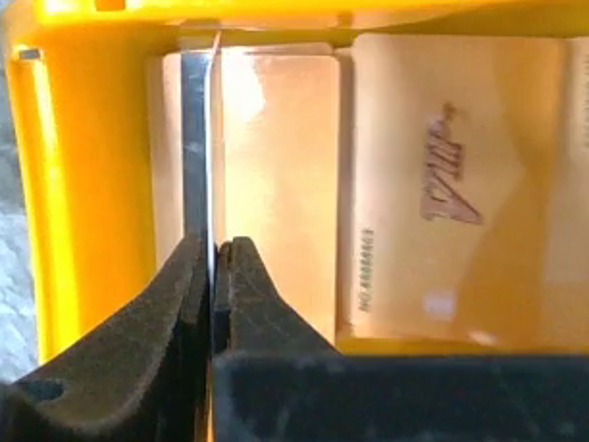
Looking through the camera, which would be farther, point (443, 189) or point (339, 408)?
point (443, 189)

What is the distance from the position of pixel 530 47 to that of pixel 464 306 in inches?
2.89

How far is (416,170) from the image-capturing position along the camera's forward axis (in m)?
0.211

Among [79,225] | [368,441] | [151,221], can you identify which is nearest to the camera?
[368,441]

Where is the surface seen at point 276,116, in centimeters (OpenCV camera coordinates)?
(-0.5, -3.0, 21.4)

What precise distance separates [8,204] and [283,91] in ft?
0.353

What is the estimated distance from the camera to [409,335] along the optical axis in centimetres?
22.3

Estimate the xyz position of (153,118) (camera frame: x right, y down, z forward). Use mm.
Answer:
(-43, -31, 225)

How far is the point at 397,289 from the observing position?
22.0cm

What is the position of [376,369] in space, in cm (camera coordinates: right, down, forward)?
(0.4, 0.7, 3.5)

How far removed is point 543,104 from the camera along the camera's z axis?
201mm

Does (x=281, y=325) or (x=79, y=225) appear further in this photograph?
(x=79, y=225)

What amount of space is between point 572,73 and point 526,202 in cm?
3.6

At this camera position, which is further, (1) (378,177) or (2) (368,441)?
(1) (378,177)

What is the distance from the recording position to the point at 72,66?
0.646 feet

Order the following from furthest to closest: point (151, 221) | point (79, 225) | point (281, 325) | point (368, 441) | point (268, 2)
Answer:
point (151, 221) > point (79, 225) > point (268, 2) > point (281, 325) > point (368, 441)

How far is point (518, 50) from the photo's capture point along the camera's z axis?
198 millimetres

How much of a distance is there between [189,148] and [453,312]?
89 mm

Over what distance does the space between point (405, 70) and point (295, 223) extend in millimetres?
54

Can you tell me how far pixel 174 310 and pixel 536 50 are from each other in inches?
5.32

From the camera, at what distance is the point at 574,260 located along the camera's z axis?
20.9 centimetres

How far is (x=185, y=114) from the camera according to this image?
220mm

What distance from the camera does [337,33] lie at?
0.676ft
